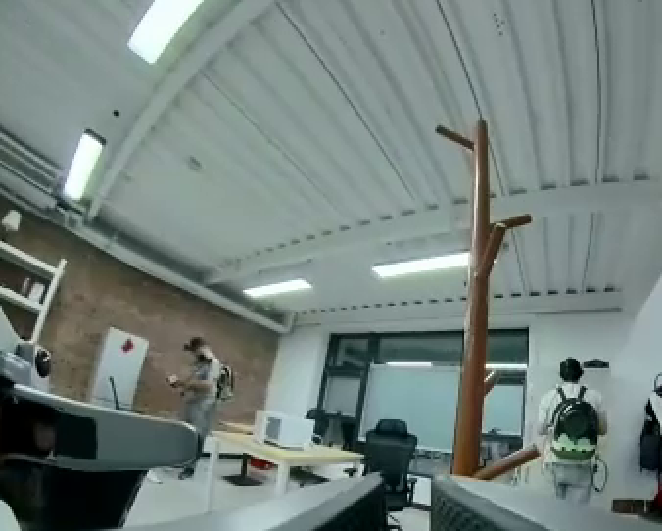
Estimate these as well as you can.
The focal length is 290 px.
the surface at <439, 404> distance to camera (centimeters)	369
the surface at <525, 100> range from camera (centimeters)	148
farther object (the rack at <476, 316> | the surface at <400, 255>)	surface at <400, 255>
